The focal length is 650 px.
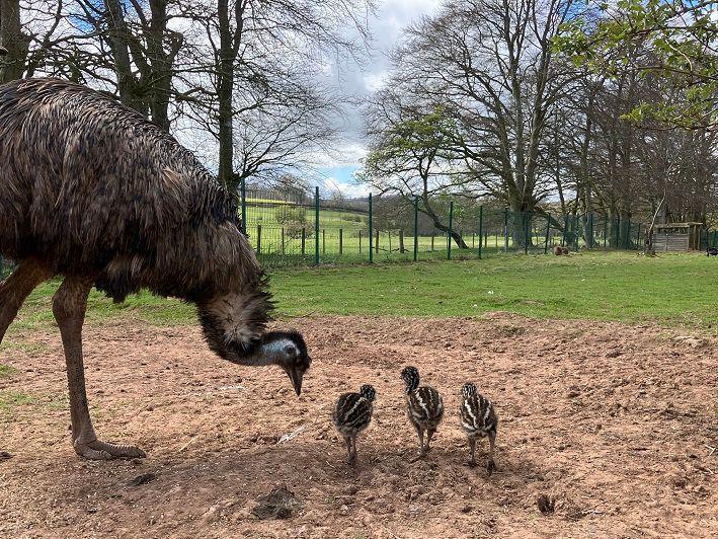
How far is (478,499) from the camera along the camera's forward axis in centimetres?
373

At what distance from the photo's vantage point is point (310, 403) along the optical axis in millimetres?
5786

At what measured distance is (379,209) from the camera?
27.8m

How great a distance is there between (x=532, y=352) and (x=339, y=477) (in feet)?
14.7

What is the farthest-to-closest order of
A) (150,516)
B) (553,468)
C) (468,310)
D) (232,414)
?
(468,310)
(232,414)
(553,468)
(150,516)

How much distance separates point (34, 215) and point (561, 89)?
3505 cm

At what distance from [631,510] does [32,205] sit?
12.4 feet

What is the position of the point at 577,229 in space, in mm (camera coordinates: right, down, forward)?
(13757, -2523, 41721)

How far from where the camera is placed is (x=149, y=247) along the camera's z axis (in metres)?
3.87

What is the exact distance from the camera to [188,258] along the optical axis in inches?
157

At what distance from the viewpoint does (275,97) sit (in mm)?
20250

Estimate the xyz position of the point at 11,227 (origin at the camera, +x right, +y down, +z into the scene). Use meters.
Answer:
(-2.06, -0.25, 3.74)

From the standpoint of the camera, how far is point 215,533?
3.21m

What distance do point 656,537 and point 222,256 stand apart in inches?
113

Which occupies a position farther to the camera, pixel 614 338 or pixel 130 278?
pixel 614 338

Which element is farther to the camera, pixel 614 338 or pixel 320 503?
pixel 614 338

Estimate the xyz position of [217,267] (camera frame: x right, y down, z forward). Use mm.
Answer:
(-909, -10, 4114)

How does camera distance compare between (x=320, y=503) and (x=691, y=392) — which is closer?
(x=320, y=503)

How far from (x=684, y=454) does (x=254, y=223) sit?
16.3m

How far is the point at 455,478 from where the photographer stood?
403 centimetres

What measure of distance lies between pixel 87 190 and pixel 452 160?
115 feet

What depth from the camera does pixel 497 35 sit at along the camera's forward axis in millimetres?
35917

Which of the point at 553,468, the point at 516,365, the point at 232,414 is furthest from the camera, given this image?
the point at 516,365
